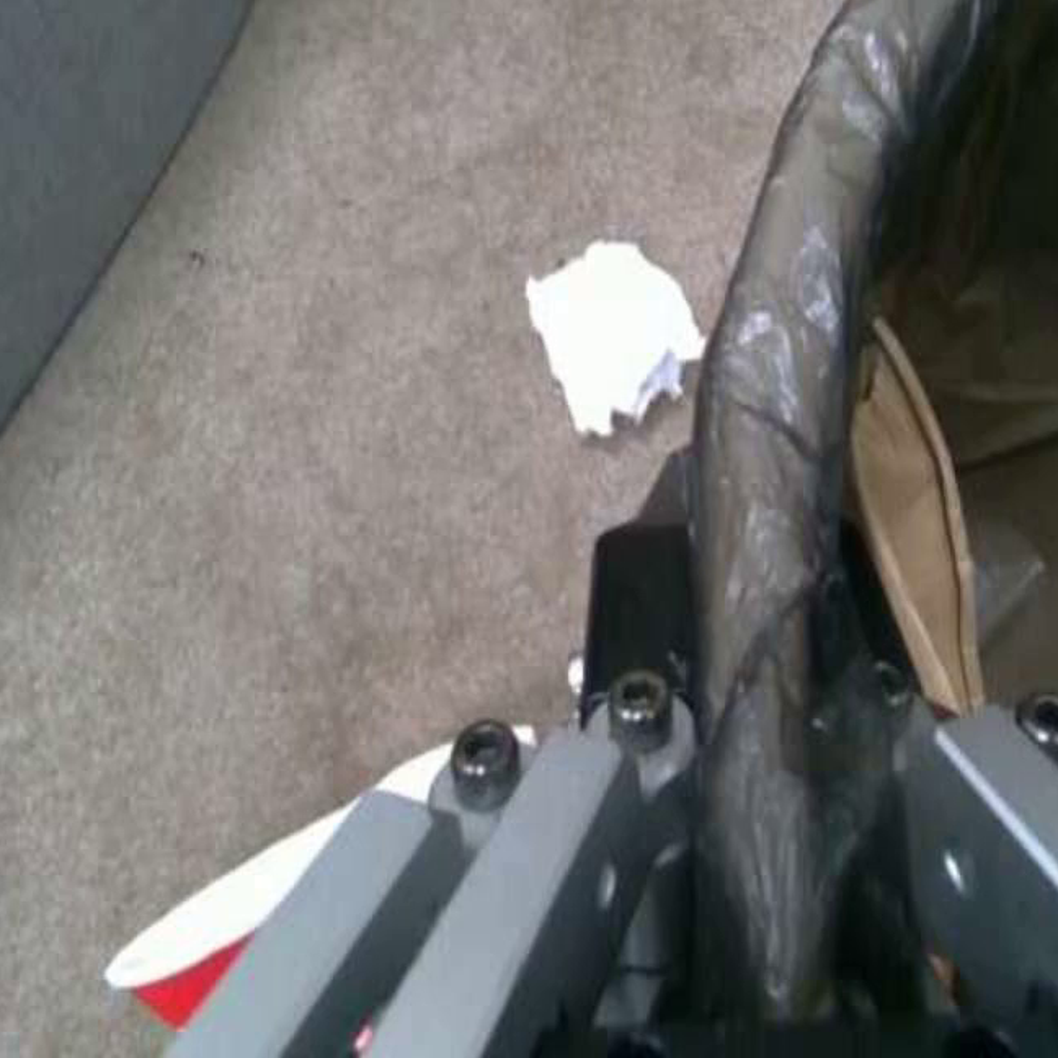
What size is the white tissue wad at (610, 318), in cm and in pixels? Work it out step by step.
Real size ≈ 10.6 cm
Edge pixels: (582, 254), (650, 408)
Size in pixels = √((650 - 582)² + (408 - 254)²) = 168 px
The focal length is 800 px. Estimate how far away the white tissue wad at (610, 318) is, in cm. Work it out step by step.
Distance = focal length · real size / size in pixels = 800 · 10.6 / 168 = 50.5 cm
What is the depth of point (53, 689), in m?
0.423
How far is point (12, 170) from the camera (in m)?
0.442
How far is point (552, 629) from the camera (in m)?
0.445
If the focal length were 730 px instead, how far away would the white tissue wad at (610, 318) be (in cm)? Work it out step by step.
Distance = focal length · real size / size in pixels = 730 · 10.6 / 168 = 46.1 cm
